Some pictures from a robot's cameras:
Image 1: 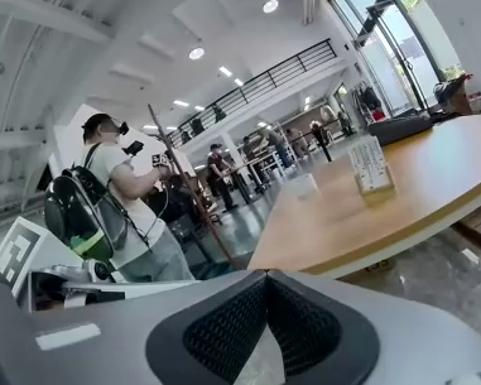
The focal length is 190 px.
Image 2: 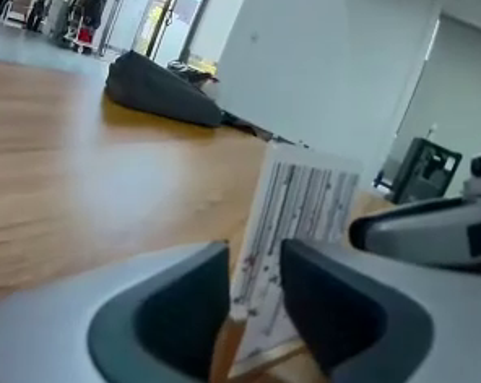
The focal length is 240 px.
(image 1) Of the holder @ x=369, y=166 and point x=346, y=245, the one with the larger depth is the holder @ x=369, y=166.
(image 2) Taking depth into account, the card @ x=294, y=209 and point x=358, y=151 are 266 centimetres apart.
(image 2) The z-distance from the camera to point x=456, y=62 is 183 centimetres.
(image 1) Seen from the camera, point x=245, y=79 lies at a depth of 575 centimetres.
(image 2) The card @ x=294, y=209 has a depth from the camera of 13 centimetres.
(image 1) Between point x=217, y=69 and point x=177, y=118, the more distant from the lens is point x=177, y=118.
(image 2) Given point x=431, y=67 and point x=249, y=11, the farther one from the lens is point x=249, y=11.
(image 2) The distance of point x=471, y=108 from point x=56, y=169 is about 323 centimetres.
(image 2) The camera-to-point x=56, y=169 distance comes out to 24 centimetres.
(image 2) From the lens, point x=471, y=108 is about 190 centimetres away.
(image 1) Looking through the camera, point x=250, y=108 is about 556 centimetres away.
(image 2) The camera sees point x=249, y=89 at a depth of 278 centimetres.
